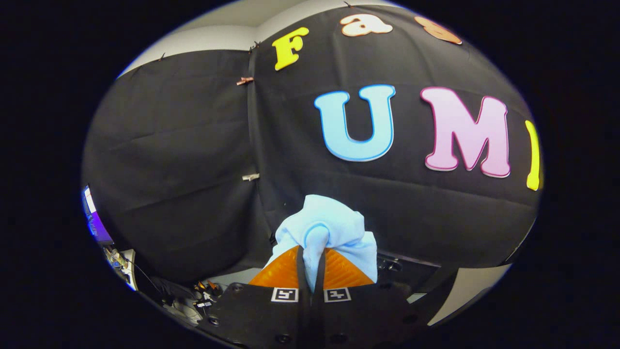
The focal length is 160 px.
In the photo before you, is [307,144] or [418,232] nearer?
[418,232]

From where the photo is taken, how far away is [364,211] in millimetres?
637

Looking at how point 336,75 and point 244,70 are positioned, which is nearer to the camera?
point 336,75

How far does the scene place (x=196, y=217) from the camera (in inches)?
27.56

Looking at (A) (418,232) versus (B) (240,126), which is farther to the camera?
(B) (240,126)

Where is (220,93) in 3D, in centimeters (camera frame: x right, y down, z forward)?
(-56.1, -59.9, 68.4)

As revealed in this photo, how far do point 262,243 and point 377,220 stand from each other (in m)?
0.87

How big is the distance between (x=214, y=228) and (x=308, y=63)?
1147 mm

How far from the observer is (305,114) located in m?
0.66

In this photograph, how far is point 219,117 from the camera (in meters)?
0.72

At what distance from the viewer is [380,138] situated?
0.50 metres

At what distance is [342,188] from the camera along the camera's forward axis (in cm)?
67.0

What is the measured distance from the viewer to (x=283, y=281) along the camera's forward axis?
0.08 meters

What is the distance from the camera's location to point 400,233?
55.2 cm

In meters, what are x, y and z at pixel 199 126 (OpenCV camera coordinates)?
(-0.627, -0.342, 0.646)

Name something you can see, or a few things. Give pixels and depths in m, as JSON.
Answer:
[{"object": "light blue cloth", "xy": [323, 232], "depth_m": 0.135}]

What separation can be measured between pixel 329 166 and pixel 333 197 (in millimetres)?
163

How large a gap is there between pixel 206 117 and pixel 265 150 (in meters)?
0.44
